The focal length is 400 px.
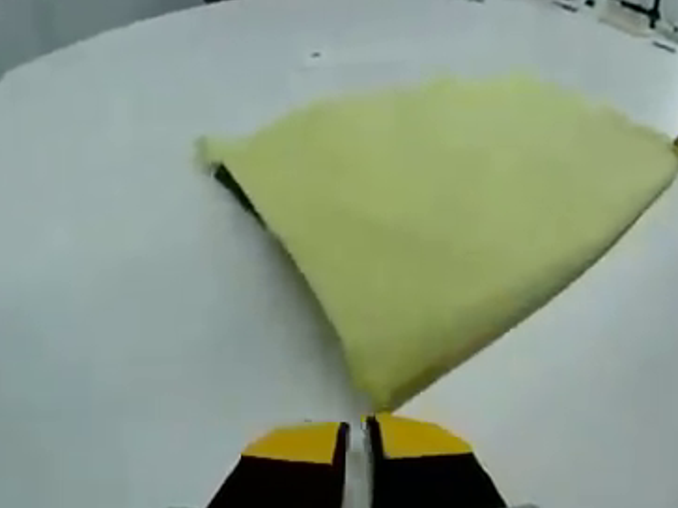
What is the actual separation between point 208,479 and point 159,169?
20.1cm

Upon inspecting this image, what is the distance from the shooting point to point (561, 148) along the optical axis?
25.4 cm

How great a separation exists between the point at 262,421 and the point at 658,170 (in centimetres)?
34.3

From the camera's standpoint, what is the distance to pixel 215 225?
0.203 m

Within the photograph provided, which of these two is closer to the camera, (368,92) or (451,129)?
(451,129)

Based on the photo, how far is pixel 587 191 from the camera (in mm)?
218

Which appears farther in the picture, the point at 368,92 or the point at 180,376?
the point at 368,92

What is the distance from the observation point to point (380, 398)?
0.441ft

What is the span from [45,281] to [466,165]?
0.254m

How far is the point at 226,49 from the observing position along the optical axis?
17.58 inches

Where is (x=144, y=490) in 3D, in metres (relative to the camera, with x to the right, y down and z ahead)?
(-0.067, 0.082, 0.108)

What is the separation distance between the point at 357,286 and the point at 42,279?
0.564 feet

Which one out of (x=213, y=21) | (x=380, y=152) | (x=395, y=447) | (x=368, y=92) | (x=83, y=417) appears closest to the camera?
(x=395, y=447)

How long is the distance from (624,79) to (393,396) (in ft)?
2.006

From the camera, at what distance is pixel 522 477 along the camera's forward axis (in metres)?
0.111

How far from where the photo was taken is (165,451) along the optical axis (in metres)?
0.119

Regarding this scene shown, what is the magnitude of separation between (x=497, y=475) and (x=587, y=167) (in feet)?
0.736

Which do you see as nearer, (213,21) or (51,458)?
(51,458)

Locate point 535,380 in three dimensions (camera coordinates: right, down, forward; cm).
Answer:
(7.7, 5.0, 13.8)

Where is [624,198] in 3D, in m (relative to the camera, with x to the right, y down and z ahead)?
(0.194, -0.036, 0.217)

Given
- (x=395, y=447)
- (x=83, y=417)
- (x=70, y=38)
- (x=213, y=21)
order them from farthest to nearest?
1. (x=70, y=38)
2. (x=213, y=21)
3. (x=83, y=417)
4. (x=395, y=447)

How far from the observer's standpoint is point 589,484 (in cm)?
10.4

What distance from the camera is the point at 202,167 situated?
243 millimetres
